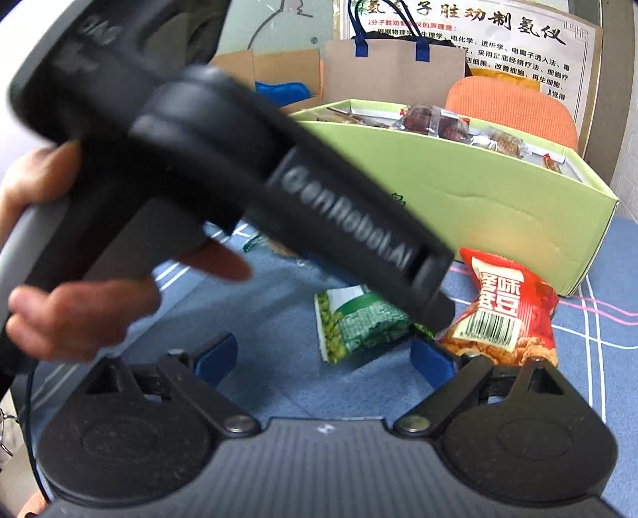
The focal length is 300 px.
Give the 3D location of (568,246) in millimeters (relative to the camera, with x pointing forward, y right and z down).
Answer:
(159, 168, -14)

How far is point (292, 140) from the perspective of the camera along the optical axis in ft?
0.18

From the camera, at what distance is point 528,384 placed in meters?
0.07

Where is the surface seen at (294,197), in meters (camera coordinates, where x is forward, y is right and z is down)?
(0.056, -0.007, -0.013)

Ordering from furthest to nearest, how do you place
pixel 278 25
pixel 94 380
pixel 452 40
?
pixel 278 25, pixel 452 40, pixel 94 380

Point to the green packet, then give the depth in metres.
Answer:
(359, 323), 0.144 metres

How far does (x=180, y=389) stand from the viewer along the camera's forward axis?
0.07m

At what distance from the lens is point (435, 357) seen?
0.359 ft

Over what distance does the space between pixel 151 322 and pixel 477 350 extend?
200mm

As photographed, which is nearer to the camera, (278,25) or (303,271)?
(303,271)

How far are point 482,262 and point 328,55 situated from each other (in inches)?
34.02

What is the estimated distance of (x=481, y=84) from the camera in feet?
1.78

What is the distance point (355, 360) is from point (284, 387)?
40 millimetres

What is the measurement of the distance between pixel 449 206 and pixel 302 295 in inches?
4.72

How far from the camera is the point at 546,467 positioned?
34mm

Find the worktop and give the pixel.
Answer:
(598, 359)

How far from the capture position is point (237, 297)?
0.633 feet

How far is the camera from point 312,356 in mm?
157

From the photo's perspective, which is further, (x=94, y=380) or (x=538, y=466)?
(x=94, y=380)
